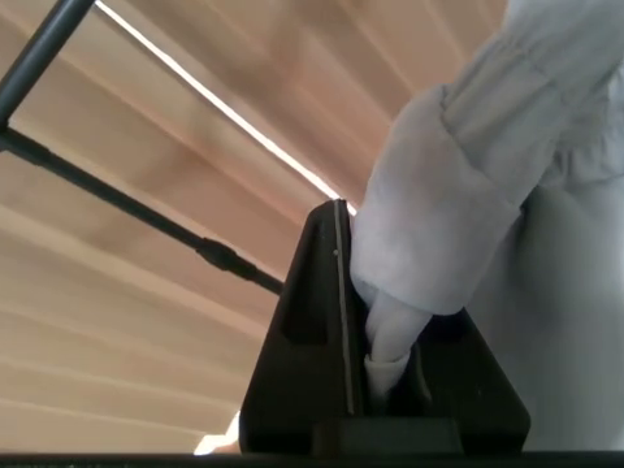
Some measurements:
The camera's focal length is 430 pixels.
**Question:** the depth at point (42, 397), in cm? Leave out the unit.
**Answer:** 107.9

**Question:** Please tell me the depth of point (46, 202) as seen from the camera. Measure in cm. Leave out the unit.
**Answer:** 75.1

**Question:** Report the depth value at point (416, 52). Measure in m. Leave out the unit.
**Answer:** 0.742

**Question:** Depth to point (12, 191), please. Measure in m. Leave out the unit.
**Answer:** 0.722

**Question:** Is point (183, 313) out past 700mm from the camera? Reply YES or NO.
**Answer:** YES

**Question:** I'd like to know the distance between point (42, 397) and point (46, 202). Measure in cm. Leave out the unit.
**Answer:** 61.1

